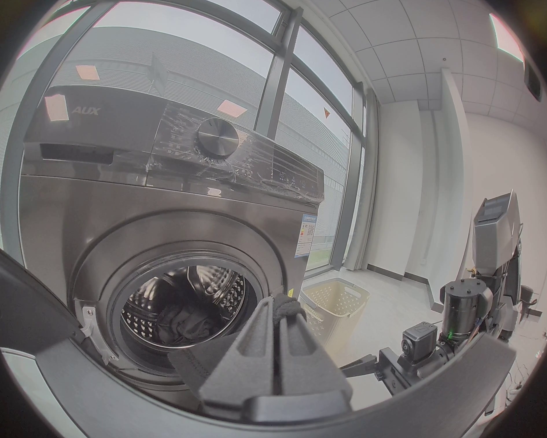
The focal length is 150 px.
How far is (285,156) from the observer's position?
0.286 meters

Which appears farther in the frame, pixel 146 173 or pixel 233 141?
pixel 233 141

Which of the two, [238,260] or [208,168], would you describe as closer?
[208,168]

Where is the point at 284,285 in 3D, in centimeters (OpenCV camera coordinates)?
(2.8, 17.0, 36.2)

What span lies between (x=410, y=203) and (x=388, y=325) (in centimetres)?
168.1

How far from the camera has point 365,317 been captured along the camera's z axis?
3.071 feet

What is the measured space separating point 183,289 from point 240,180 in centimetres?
46.9

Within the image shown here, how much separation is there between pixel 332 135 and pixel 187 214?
1.815 meters

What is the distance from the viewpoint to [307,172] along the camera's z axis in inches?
13.22

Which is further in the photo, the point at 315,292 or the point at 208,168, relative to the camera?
the point at 315,292

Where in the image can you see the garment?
(285, 304)

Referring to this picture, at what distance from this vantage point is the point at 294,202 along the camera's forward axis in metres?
0.319

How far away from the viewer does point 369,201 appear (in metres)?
1.856

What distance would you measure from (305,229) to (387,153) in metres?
2.469

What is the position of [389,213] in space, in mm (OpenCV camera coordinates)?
(1687, -84, 1855)

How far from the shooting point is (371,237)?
2.037 metres

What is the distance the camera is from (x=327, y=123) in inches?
56.13

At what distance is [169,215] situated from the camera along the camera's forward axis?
7.03 inches
